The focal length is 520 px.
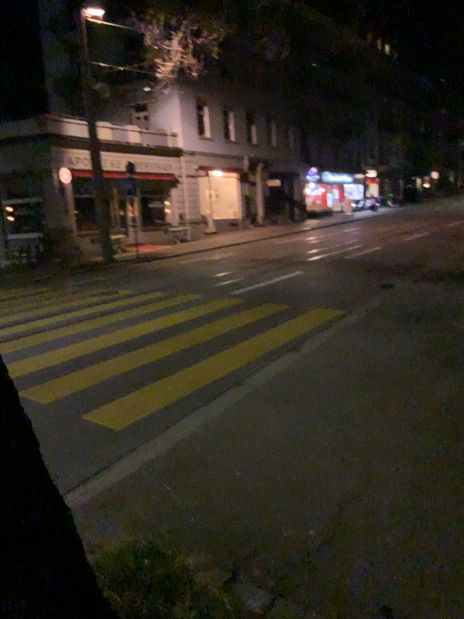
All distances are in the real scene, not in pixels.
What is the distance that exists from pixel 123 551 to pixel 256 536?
67 centimetres

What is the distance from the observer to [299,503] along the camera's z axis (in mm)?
2820

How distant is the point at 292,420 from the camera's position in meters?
4.07

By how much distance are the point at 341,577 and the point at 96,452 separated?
231 centimetres

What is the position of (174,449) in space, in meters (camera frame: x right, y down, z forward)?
(-0.41, 1.07, 3.76)

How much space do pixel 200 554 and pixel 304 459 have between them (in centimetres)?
123

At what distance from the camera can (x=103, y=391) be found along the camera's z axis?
498 cm

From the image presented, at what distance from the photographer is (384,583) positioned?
2107 mm

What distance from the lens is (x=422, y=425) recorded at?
370cm

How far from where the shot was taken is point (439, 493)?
2.79 meters

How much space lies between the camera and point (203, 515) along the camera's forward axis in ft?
8.89

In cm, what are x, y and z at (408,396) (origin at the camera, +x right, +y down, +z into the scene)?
(148, 78, 431)

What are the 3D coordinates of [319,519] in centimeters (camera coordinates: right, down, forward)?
(44, 109, 260)

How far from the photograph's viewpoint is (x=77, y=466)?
3705mm

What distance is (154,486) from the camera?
3082mm
